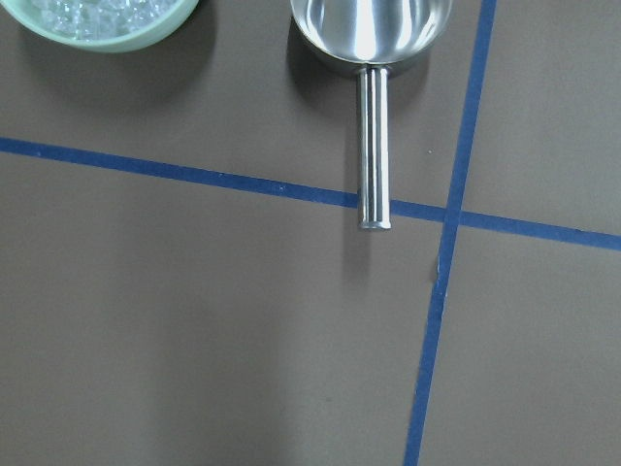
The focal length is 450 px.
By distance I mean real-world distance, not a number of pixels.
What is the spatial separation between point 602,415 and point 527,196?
0.525ft

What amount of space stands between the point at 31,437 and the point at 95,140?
21.2 centimetres

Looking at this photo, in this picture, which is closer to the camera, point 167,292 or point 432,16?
point 432,16

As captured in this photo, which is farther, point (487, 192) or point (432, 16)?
point (487, 192)

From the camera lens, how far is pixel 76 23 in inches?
10.79

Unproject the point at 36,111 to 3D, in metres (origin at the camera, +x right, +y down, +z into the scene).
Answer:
(-0.191, -0.083, 0.310)

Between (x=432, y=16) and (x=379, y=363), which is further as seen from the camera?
(x=379, y=363)

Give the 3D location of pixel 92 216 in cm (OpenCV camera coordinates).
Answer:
(-15.2, -1.1, 31.0)

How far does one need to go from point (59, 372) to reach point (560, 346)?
1.139 feet

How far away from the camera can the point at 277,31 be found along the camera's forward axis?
0.308m

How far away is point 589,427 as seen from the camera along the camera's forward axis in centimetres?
30.9

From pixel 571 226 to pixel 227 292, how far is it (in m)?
0.240

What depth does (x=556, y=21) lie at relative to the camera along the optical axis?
1.003 feet

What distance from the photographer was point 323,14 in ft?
0.940

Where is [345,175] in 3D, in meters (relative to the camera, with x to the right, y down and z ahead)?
(0.024, -0.039, 0.309)

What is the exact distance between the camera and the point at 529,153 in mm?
307

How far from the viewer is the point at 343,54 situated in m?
0.286

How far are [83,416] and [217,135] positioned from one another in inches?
8.52

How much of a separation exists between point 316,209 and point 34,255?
0.652 feet

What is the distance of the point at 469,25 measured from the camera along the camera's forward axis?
30.6 cm

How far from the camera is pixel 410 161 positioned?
1.010 ft
